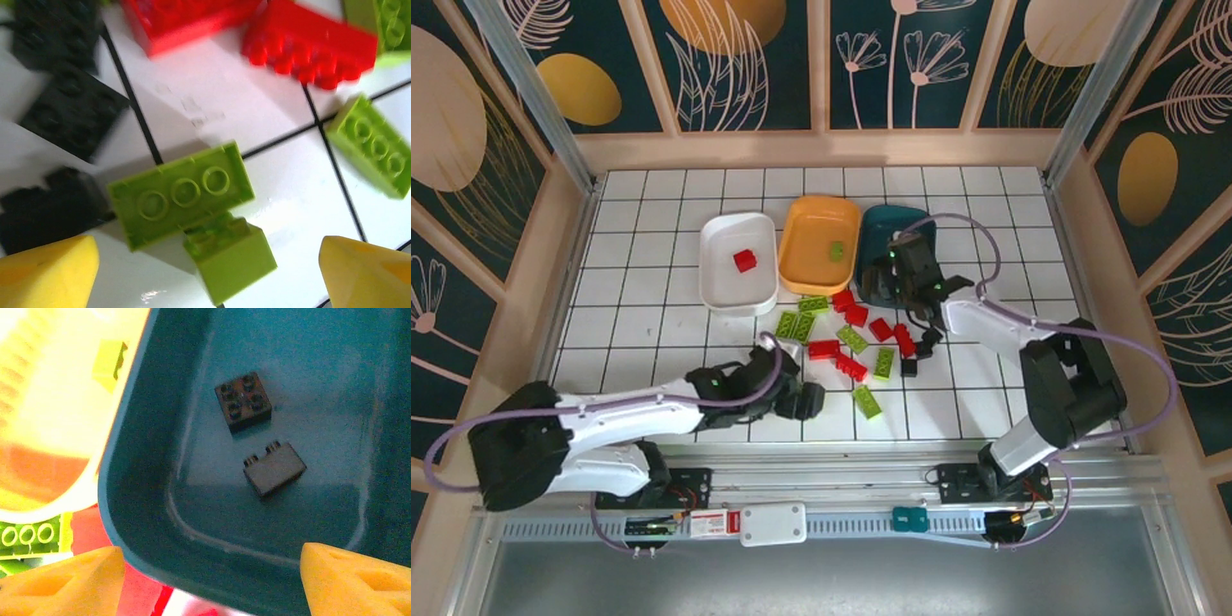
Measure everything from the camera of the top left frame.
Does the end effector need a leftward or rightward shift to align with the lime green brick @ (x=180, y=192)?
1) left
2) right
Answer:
1
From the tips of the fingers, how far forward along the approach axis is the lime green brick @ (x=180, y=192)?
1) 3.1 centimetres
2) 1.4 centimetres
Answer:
1
